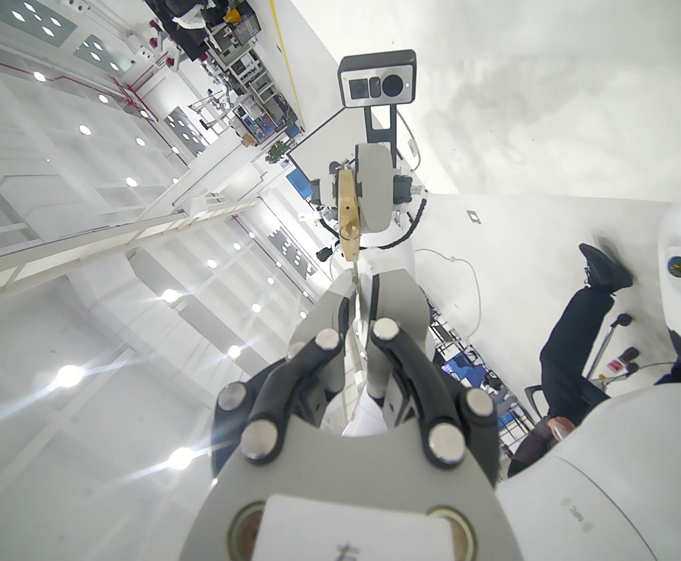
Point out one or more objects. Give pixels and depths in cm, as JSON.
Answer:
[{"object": "lock", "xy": [348, 207], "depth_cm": 15.8}, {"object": "key", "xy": [356, 273], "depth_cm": 11.9}]

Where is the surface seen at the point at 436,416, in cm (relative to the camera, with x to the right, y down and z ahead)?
(2.3, 3.8, 6.2)

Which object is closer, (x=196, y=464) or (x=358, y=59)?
(x=358, y=59)

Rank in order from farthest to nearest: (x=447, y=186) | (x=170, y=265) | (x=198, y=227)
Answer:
(x=198, y=227)
(x=170, y=265)
(x=447, y=186)

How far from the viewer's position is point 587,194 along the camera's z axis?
23.8 cm

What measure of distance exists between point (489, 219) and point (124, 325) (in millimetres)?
4299

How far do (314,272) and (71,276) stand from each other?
14.515 ft

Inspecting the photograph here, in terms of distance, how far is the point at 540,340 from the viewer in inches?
89.66

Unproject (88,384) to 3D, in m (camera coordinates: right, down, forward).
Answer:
(-2.906, 1.370, 2.613)

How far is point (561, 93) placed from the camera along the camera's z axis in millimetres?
190

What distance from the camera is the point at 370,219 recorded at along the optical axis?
18.2 centimetres

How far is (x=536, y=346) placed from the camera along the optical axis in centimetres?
244.2

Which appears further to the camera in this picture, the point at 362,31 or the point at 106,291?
the point at 106,291

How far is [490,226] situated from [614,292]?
97.0cm

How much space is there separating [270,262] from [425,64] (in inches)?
251.81

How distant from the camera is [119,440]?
2.574 m

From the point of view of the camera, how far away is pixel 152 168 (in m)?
4.682

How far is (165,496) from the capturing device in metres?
2.623
